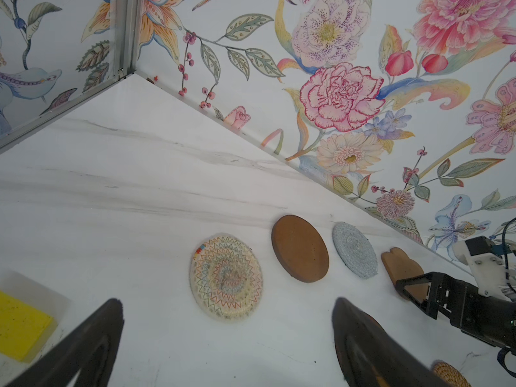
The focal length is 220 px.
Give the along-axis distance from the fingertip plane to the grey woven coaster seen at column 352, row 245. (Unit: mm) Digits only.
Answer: 270
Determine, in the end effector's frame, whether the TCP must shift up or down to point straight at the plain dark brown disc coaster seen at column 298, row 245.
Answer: down
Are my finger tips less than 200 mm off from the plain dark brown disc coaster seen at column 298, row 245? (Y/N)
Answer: N
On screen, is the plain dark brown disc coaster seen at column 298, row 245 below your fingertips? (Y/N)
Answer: N
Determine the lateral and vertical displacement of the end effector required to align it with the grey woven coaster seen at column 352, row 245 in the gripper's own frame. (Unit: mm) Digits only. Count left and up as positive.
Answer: (-243, -197)
